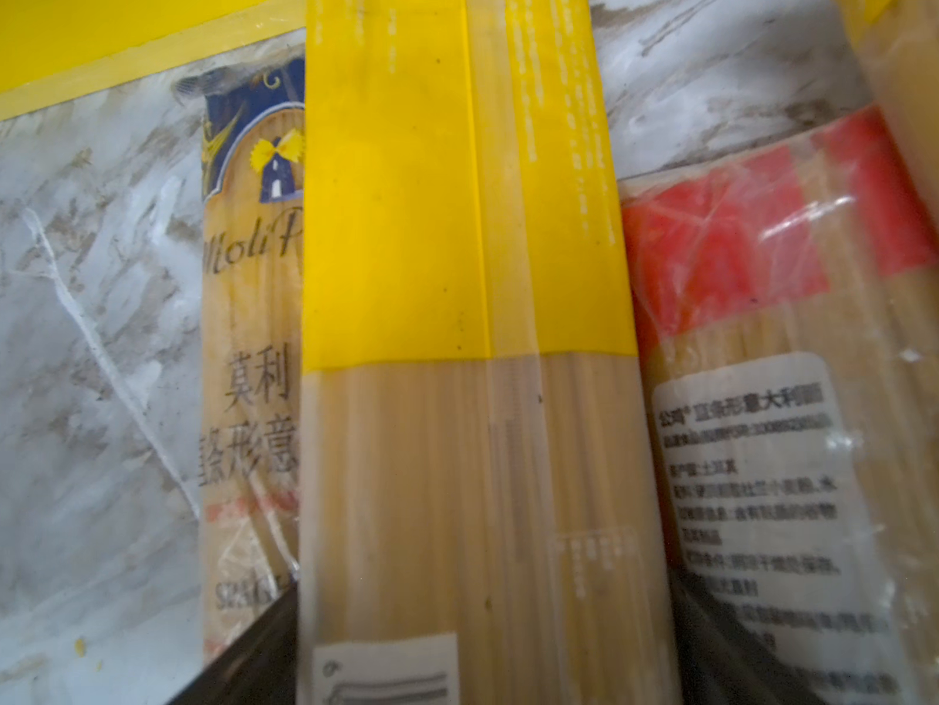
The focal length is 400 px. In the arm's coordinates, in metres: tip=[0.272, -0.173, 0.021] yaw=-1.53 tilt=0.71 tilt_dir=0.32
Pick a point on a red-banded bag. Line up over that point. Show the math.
Red-banded bag: pixel (763, 365)
Going straight down, the gripper lands at: (492, 599)
Offset right in the image ≈ 0.060 m
Offset up in the image ≈ 0.048 m
Image right, in the arm's axes = (cos(yaw), sin(yaw)) = (cos(-1.53), sin(-1.53)) = (0.041, -0.999)
Image up, in the arm's axes = (-sin(yaw), cos(yaw)) = (0.999, 0.041)
Move = offset right × image right + offset up × image up = 0.060 × (0.041, -0.999) + 0.048 × (0.999, 0.041) = (0.050, -0.058) m
Target = tip + move = (0.272, -0.173) + (0.050, -0.058) = (0.322, -0.231) m
Distance to move = √(0.050² + (-0.058)²) = 0.077 m
Lined up before moving (within 0.02 m)? 0.077 ≥ 0.02, so no
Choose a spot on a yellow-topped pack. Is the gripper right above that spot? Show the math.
Yellow-topped pack: pixel (463, 306)
Going straight down, the gripper lands at: (492, 599)
Offset right in the image ≈ 0.000 m
Offset up in the image ≈ 0.059 m
Image right, in the arm's axes = (cos(yaw), sin(yaw)) = (cos(-1.53), sin(-1.53)) = (0.041, -0.999)
Image up, in the arm's axes = (-sin(yaw), cos(yaw)) = (0.999, 0.041)
Move = offset right × image right + offset up × image up = 0.000 × (0.041, -0.999) + 0.059 × (0.999, 0.041) = (0.059, 0.002) m
Target = tip + move = (0.272, -0.173) + (0.059, 0.002) = (0.331, -0.171) m
Distance to move = √(0.059² + 0.002²) = 0.059 m
Lined up (within 0.02 m)? 0.059 ≥ 0.02, so no
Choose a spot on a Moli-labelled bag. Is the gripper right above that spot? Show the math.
Moli-labelled bag: pixel (246, 365)
Going straight down, the gripper lands at: (492, 599)
Offset right in the image ≈ -0.065 m
Offset up in the image ≈ 0.054 m
Image right, in the arm's axes = (cos(yaw), sin(yaw)) = (cos(-1.53), sin(-1.53)) = (0.041, -0.999)
Image up, in the arm's axes = (-sin(yaw), cos(yaw)) = (0.999, 0.041)
Move = offset right × image right + offset up × image up = -0.065 × (0.041, -0.999) + 0.054 × (0.999, 0.041) = (0.051, 0.067) m
Target = tip + move = (0.272, -0.173) + (0.051, 0.067) = (0.323, -0.106) m
Distance to move = √(0.051² + 0.067²) = 0.084 m
Lined up (within 0.02 m)? 0.084 ≥ 0.02, so no
